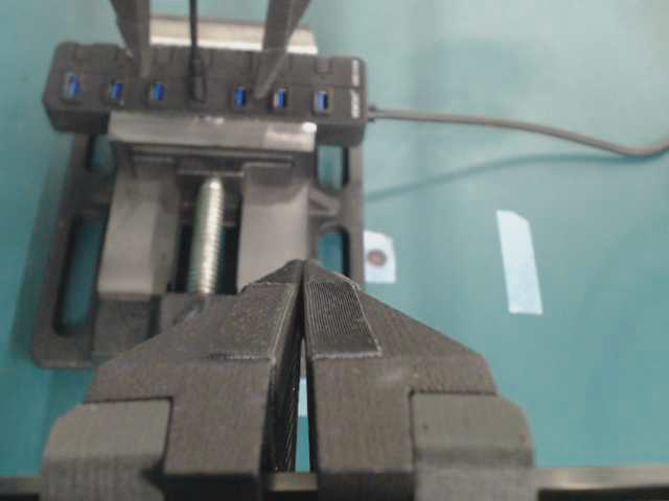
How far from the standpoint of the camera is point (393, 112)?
0.358 meters

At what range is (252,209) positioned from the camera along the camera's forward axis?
1.044ft

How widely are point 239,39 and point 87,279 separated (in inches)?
5.62

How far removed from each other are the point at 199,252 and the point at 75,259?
0.247ft

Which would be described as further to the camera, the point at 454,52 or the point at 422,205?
the point at 454,52

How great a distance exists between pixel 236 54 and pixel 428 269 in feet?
0.478

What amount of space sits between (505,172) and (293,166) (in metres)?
0.133

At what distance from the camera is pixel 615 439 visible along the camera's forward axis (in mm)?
317

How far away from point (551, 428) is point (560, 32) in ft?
0.854

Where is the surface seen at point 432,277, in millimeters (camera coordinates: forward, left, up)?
(347, -57, -16)

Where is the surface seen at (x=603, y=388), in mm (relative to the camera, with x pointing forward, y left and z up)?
(328, -139, -70)

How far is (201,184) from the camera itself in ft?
1.043

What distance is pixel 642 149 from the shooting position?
39.1 centimetres

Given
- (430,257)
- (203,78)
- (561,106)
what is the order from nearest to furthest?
(203,78) < (430,257) < (561,106)

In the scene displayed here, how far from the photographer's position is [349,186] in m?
0.354

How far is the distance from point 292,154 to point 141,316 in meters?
0.100

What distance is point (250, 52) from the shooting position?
325 mm

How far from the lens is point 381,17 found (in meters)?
0.426

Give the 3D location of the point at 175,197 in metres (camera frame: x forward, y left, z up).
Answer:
(0.318, 0.070, 0.023)

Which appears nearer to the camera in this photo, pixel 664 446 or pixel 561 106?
pixel 664 446

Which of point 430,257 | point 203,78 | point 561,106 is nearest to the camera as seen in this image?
point 203,78

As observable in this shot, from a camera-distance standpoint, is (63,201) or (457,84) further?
(457,84)

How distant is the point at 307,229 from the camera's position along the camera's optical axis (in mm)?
334
